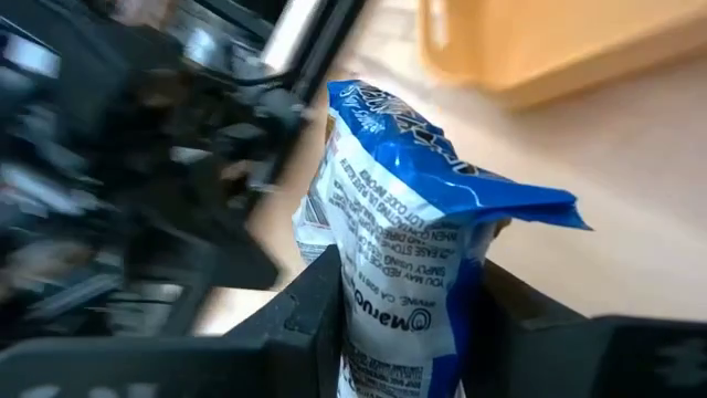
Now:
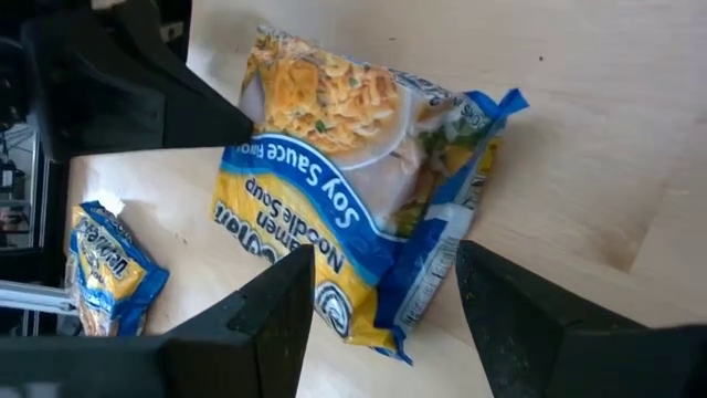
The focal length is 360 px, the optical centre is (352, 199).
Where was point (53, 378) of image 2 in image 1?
on the gripper
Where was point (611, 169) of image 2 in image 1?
out of view
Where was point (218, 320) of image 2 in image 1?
on the gripper
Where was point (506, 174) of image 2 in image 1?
out of view
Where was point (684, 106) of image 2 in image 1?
out of view
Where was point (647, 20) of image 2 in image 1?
out of view
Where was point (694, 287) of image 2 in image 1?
out of view
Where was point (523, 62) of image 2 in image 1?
out of view
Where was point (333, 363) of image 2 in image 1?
out of view
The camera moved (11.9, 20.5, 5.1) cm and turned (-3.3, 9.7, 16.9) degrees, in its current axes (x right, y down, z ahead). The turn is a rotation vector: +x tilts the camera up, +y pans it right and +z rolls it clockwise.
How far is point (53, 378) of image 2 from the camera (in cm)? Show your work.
Same point in image 1: it moves with the camera, so can't triangulate
Depth: about 3.5 cm
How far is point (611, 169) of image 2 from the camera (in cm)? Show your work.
Same point in image 1: out of view, so can't triangulate
Depth: about 10.4 cm
